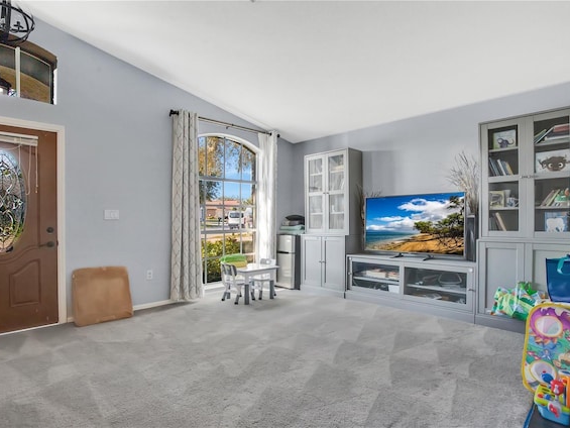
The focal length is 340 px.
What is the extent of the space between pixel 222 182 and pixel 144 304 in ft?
6.67

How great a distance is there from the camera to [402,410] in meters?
1.92

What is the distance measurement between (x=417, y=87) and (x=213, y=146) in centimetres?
288

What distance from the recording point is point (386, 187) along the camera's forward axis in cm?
478

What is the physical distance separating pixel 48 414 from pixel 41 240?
2.18m

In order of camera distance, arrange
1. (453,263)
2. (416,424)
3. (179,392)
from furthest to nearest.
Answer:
(453,263) > (179,392) > (416,424)

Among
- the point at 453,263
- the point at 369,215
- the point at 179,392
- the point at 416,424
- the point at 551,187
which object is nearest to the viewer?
the point at 416,424

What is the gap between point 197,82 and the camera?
14.4ft

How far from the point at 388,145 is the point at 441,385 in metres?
3.32

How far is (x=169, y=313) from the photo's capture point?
3.93 meters

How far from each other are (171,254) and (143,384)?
2.34 m

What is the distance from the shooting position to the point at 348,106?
4438mm

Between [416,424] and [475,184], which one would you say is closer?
[416,424]

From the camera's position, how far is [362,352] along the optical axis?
275 cm

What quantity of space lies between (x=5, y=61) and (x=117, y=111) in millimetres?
1087

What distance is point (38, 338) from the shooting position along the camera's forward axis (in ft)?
10.2

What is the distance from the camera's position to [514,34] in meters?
2.76

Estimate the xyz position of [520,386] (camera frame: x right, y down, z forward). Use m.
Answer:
(1.52, 1.11, 2.20)

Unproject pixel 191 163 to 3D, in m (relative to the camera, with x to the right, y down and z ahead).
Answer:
(-1.25, -0.68, 4.48)

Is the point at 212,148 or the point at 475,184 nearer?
the point at 475,184

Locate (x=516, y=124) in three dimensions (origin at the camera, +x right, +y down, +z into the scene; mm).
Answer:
(2276, -880, 3364)

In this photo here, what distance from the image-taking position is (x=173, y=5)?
9.71 feet

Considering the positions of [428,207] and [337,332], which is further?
[428,207]
